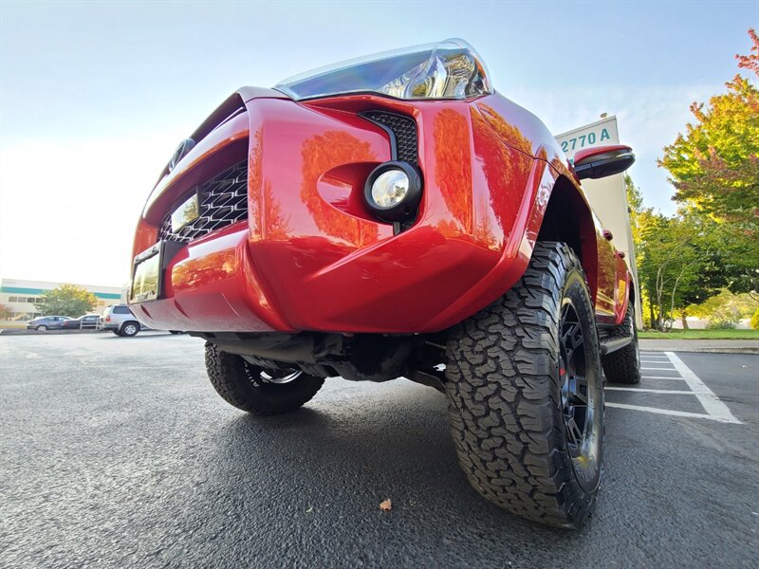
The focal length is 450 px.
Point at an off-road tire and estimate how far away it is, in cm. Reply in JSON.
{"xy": [526, 395], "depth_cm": 131.1}
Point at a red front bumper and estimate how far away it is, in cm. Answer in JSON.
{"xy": [334, 223], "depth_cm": 123.2}
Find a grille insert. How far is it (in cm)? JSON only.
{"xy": [213, 206], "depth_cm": 153.0}
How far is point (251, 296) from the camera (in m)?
1.27
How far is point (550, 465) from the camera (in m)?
1.29
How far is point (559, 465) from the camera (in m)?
1.32
